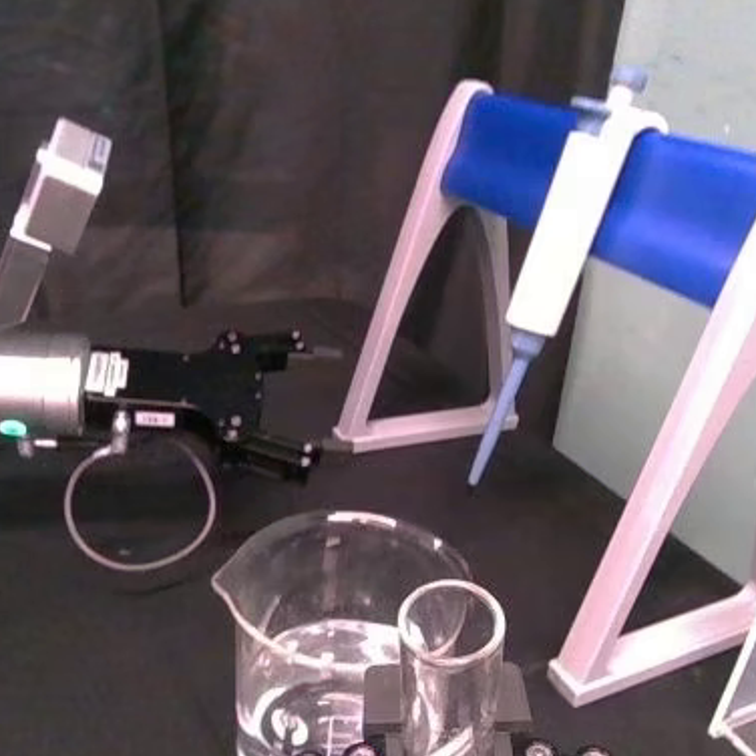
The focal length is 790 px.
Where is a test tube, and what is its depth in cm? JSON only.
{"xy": [449, 730], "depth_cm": 13.8}
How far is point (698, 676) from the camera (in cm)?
44.3
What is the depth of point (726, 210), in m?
0.36
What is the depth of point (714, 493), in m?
0.88
